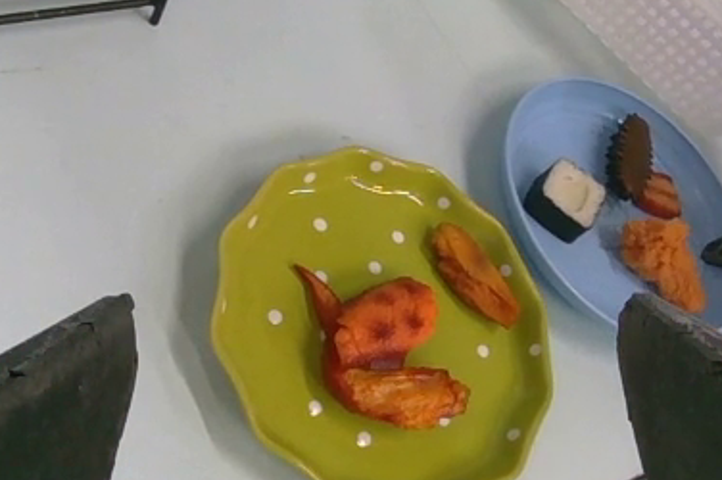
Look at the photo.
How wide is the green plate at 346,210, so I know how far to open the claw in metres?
0.192 m

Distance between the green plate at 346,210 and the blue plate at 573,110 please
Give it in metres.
0.211 m

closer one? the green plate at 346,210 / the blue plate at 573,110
The green plate

